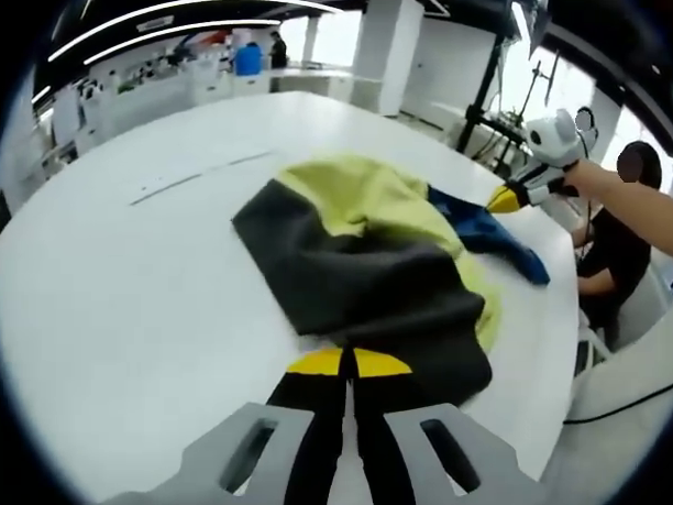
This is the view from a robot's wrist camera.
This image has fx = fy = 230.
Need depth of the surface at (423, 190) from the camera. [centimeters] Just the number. 27.3
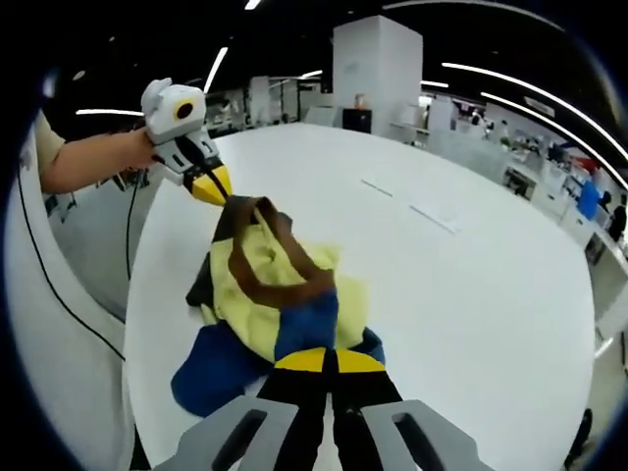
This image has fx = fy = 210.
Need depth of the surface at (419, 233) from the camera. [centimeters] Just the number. 33.9
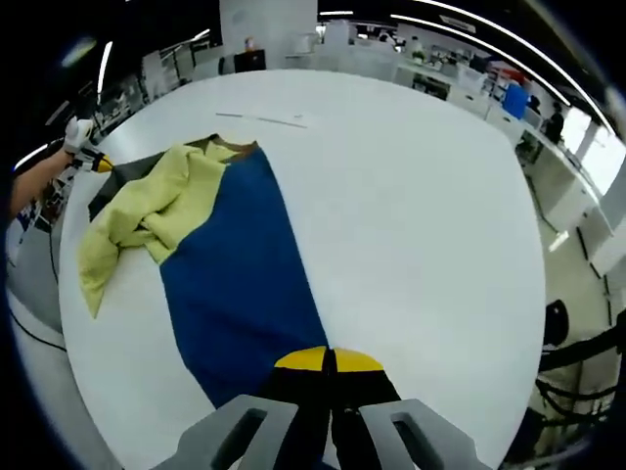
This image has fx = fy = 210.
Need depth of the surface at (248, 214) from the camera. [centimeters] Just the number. 19.0
